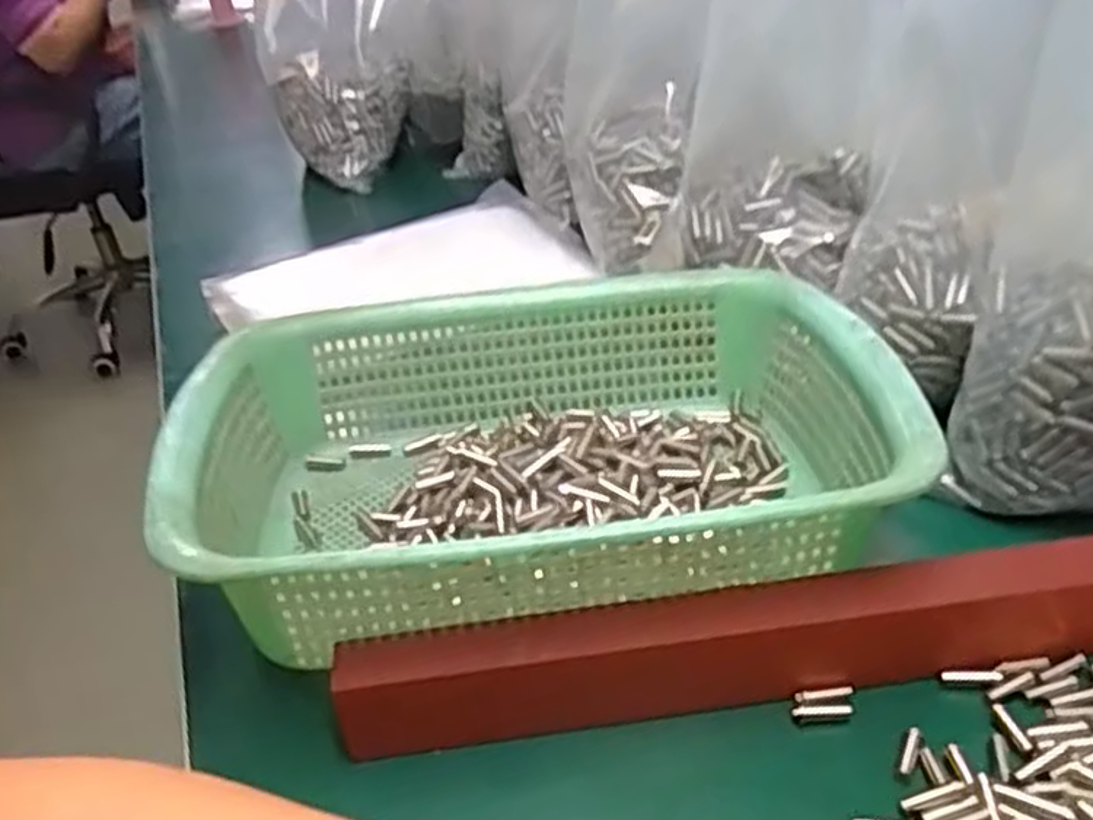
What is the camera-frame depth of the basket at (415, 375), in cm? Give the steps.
Opposite edges: (146, 522), (915, 380)
True size across the line of sight ≈ 34.2 cm
Size in the image = √((915 − 146)² + (522 − 380)²) = 782 px
Focal length ≈ 1000 px
Distance from the camera = focal length × true size ÷ size in the image = 1000 × 34.2 ÷ 782 = 43.7 cm
